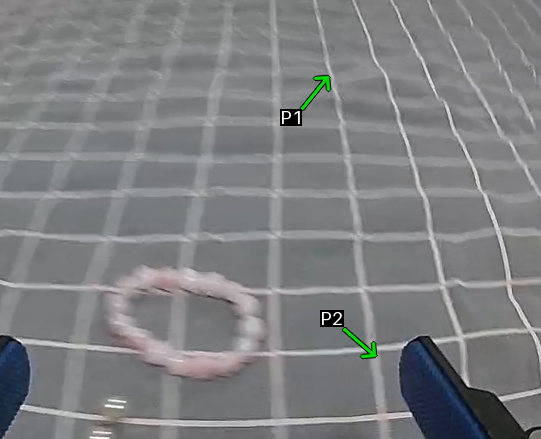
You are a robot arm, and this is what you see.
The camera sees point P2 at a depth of 22 centimetres.
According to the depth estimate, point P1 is 39 centimetres from the camera.
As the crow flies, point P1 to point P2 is 26 centimetres.
